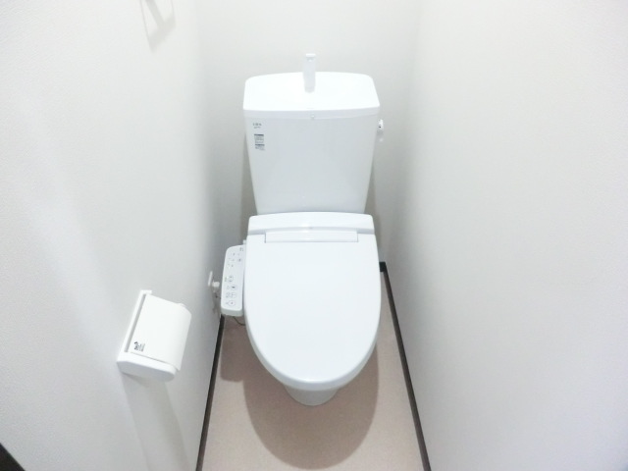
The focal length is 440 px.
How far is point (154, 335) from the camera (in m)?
0.794
